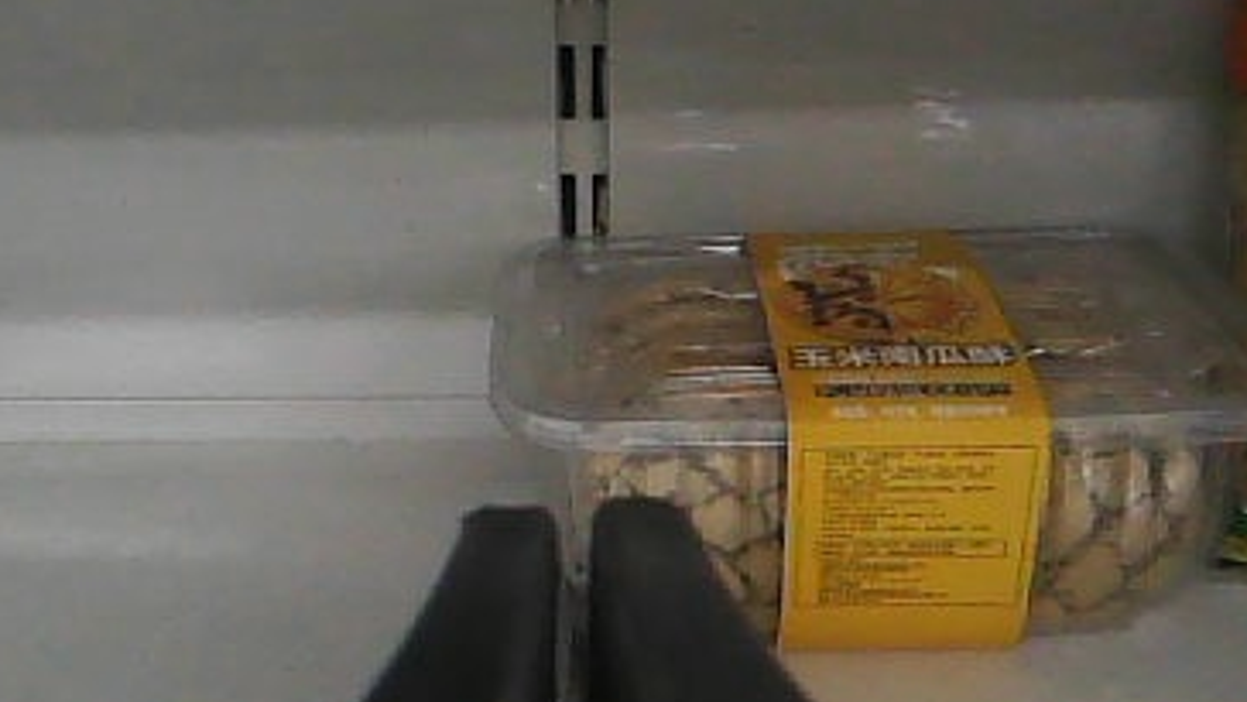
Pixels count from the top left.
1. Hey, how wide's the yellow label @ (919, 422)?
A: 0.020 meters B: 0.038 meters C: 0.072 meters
C: 0.072 meters
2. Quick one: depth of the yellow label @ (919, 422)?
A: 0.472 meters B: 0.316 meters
A: 0.472 meters
